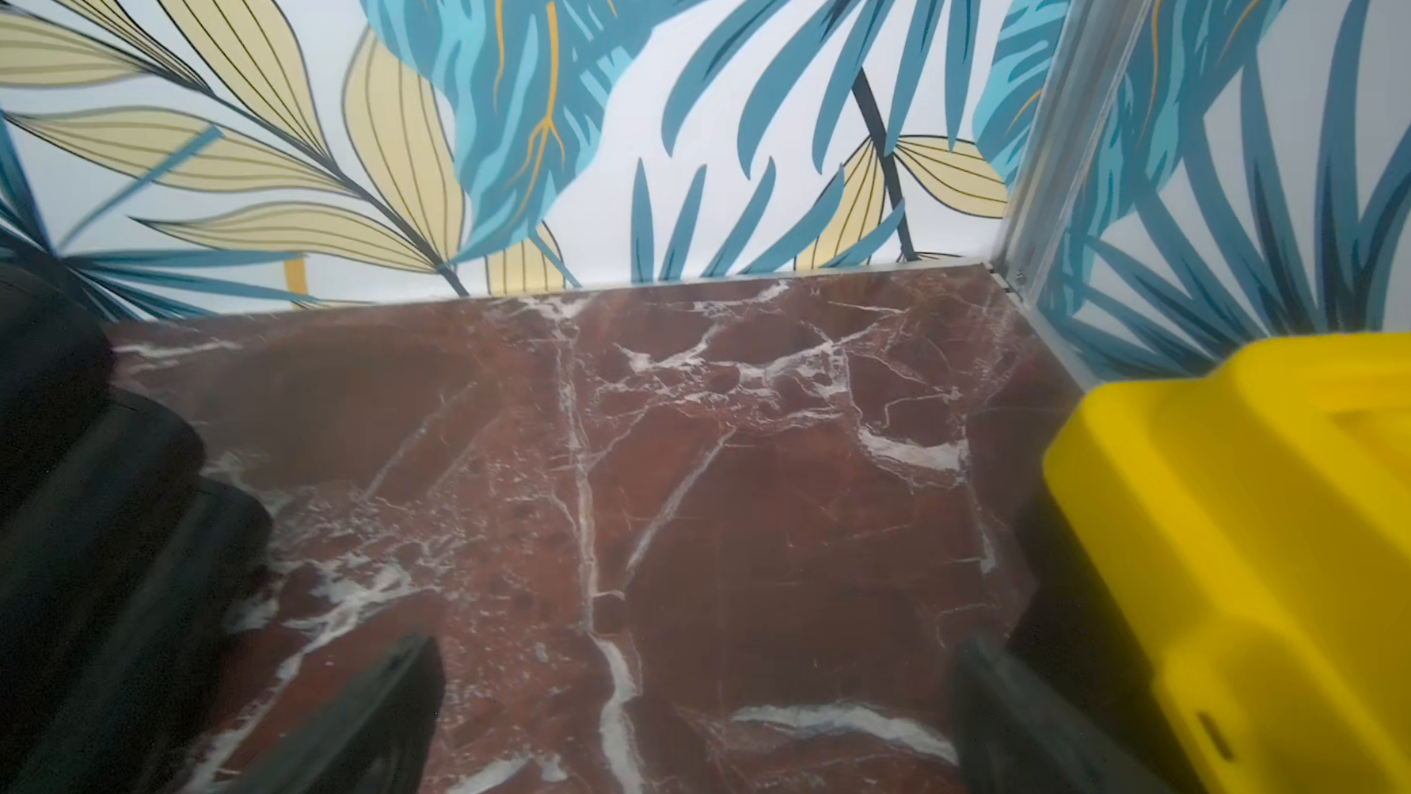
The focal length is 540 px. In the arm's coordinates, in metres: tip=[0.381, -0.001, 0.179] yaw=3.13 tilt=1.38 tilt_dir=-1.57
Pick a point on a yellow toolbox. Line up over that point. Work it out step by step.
Yellow toolbox: at (1256, 545)
Spot straight below the gripper: below the image
Gap right in the image ≈ 0.118 m
Gap up in the image ≈ 0.022 m
Image right, in the arm's axes = (cos(yaw), sin(yaw)) = (cos(3.13), sin(3.13)) = (-1.000, 0.012)
Image up, in the arm's axes = (-sin(yaw), cos(yaw)) = (-0.012, -1.000)
Move = gap right · image right + gap up · image up = 0.118 · (-1.000, 0.012) + 0.022 · (-0.012, -1.000) = (-0.118, -0.021) m
Goal = tip + move = (0.381, -0.001) + (-0.118, -0.021) = (0.263, -0.022) m
Distance to move = √((-0.118)² + (-0.021)²) = 0.120 m
Lined up to begin with (within 0.02 m)? 0.120 ≥ 0.02, so no
